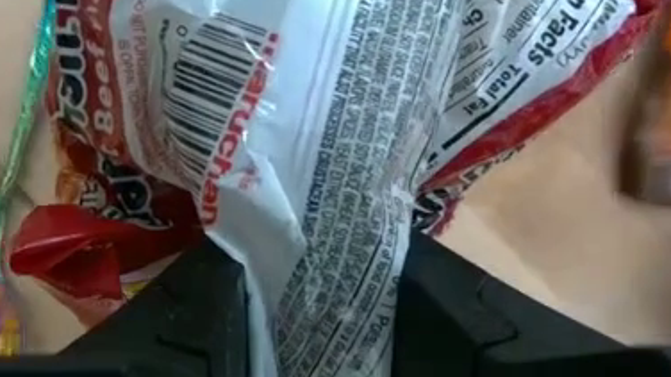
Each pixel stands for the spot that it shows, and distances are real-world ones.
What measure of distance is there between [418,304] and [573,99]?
0.04 meters

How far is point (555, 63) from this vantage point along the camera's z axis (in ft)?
0.32

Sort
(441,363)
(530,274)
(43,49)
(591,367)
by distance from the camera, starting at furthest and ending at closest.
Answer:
(530,274) → (43,49) → (441,363) → (591,367)

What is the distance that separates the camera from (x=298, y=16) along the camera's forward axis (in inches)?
3.15

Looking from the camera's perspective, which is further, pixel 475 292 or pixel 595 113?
pixel 595 113

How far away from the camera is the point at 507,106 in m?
0.10

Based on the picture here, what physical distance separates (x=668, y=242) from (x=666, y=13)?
0.07m

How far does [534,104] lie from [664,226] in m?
0.11

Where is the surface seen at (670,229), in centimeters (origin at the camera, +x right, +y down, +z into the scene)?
(9.9, 1.2, 18.8)

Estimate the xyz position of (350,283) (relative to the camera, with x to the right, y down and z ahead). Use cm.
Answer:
(0.2, 1.3, 8.6)

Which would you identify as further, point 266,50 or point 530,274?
point 530,274

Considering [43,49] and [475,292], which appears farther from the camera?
[43,49]

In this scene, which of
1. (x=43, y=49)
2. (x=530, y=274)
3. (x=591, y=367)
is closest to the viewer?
(x=591, y=367)

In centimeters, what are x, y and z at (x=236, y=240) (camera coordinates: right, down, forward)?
(-1.4, 0.7, 8.4)

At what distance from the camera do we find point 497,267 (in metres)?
0.18

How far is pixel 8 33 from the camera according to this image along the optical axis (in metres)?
0.15

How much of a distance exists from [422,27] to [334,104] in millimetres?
18

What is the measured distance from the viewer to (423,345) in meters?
0.08

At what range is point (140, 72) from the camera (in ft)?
0.27

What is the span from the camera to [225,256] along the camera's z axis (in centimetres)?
8.3

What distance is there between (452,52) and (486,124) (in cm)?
1.4

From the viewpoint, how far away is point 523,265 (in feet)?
0.59

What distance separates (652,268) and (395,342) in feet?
0.42
